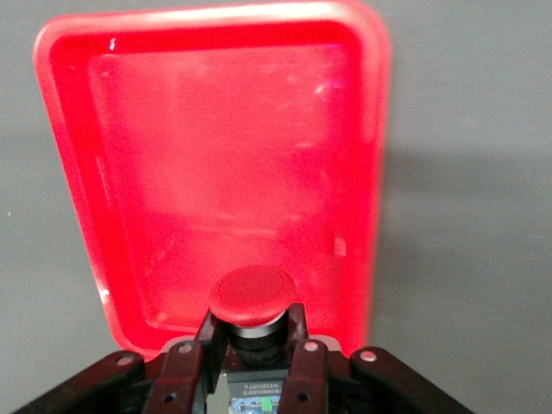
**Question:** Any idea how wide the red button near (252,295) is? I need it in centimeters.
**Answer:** roughly 4 cm

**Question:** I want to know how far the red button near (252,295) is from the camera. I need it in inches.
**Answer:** About 5 in.

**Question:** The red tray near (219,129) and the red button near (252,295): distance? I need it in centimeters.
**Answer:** 18 cm

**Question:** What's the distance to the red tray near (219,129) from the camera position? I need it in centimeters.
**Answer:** The camera is 28 cm from the red tray near (219,129).

